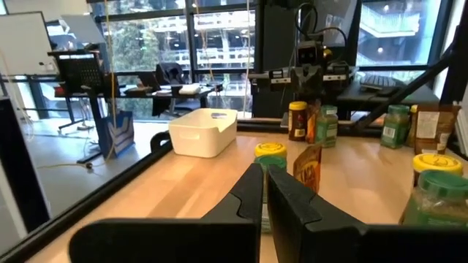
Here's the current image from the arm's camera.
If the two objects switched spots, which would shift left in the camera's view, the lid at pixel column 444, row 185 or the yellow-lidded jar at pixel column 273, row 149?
the lid
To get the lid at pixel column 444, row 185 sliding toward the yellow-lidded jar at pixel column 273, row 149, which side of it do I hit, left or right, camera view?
right
